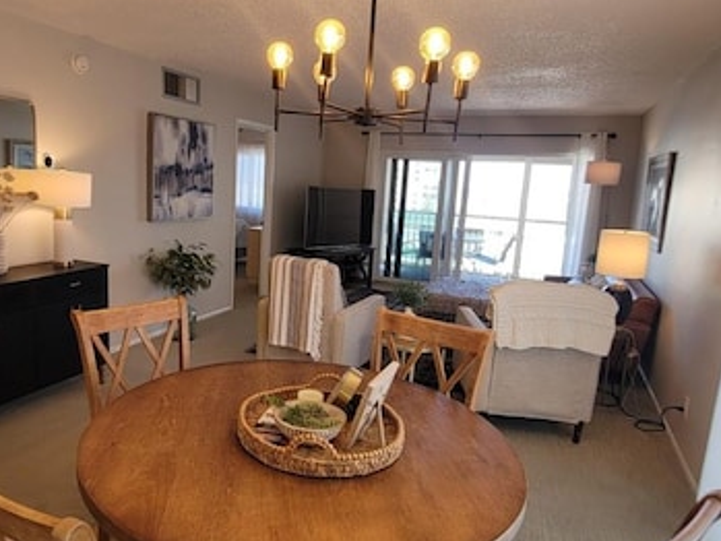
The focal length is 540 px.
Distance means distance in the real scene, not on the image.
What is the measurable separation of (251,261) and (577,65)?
446cm

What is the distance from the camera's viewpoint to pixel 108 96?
12.1ft

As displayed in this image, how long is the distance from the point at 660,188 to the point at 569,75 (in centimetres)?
119

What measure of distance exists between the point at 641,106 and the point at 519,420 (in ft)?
13.7

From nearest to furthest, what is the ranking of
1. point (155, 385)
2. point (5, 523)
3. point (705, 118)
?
point (5, 523), point (155, 385), point (705, 118)

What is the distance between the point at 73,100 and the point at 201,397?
2.80 metres

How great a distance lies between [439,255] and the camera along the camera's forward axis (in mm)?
7624

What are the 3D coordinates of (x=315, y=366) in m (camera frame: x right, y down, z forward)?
(-0.18, 0.36, 2.02)

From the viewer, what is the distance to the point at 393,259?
7.82 m

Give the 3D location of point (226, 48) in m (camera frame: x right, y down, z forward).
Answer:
(-0.98, -1.59, 3.71)

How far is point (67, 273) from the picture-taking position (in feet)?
10.1

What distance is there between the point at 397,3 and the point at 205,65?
2.13 meters

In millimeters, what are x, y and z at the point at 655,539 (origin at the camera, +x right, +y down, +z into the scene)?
(1187, 1105, 2388)

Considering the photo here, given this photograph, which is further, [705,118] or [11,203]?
[705,118]

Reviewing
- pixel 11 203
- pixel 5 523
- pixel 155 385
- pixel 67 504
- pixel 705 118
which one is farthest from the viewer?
pixel 705 118

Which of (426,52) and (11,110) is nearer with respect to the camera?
(426,52)

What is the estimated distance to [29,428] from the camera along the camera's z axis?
272cm

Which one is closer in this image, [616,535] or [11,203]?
[616,535]

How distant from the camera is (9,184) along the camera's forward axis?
286 cm

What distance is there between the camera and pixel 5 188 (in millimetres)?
2810

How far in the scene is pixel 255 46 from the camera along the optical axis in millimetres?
3645

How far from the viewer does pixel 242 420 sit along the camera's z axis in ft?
4.52

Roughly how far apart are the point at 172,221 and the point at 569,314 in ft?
10.5
